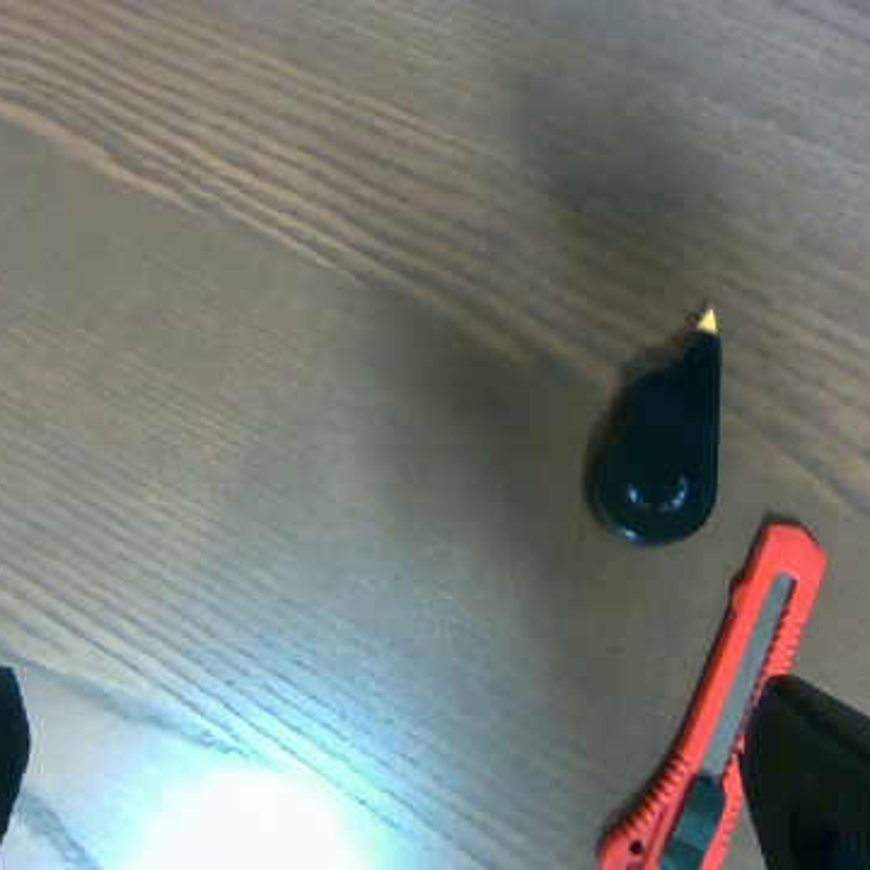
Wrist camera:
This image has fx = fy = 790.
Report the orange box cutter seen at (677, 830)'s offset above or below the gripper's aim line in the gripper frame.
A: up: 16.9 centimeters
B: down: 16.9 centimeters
B: down: 16.9 centimeters
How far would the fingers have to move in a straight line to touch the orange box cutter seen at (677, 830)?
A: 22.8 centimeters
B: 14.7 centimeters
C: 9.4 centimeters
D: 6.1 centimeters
A: 22.8 centimeters
